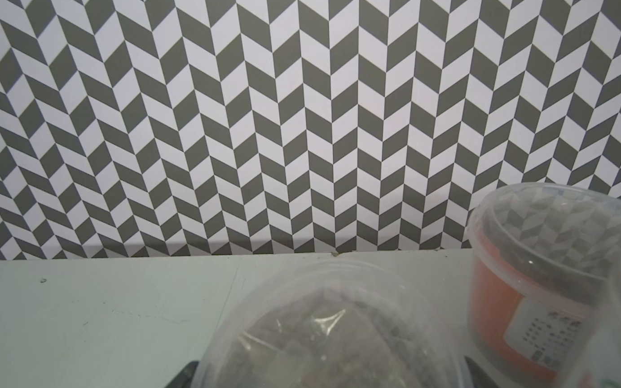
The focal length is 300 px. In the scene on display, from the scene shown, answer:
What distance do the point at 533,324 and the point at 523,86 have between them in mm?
239

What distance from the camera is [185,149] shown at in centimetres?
30.5

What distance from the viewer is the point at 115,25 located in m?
0.255

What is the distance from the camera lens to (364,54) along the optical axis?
0.887 ft

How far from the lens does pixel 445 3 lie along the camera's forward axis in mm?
253

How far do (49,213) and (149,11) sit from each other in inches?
9.47

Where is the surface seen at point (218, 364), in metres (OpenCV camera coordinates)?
(-0.029, 0.050, 0.093)

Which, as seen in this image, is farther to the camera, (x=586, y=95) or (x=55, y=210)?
(x=55, y=210)

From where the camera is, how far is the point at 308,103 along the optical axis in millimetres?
289

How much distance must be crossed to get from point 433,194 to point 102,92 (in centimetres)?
34.5

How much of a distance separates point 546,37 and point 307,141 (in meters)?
0.226

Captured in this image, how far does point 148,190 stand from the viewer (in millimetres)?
325

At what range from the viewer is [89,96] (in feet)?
0.918

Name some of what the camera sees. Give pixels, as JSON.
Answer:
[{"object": "clear tub", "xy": [323, 349]}]

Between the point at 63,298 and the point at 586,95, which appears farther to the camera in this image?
the point at 586,95

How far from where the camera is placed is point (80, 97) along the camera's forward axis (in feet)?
0.918

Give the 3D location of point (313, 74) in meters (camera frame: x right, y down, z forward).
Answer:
(0.003, -0.102, 0.277)

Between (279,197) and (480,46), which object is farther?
(279,197)
